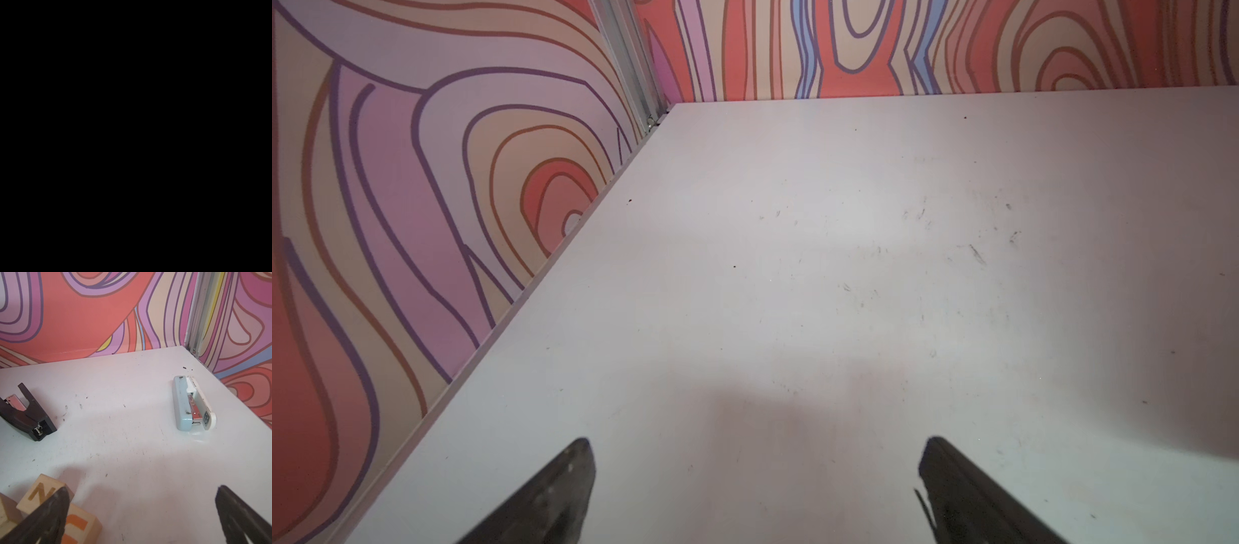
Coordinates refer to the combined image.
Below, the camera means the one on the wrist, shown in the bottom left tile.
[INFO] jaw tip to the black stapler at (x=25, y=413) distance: 206 mm
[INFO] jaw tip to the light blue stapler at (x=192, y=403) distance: 162 mm
